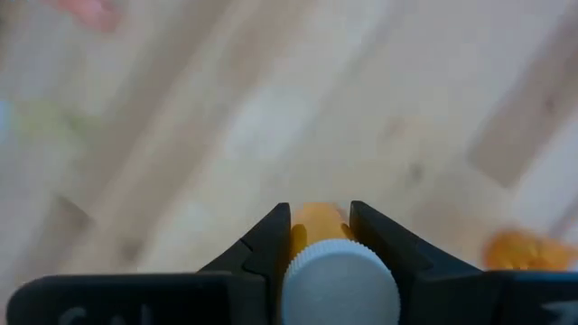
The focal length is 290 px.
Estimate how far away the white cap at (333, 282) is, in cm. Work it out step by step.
Actual size ~ 2.5 cm
Endpoints: (283, 282), (395, 282)
Apparent size = 395 - 283 = 112 px
Distance = focal length * actual size / apparent size = 290 * 2.5 / 112 = 6.5 cm
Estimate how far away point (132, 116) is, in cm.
20.9
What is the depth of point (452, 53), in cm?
18.8
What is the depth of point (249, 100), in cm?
20.1
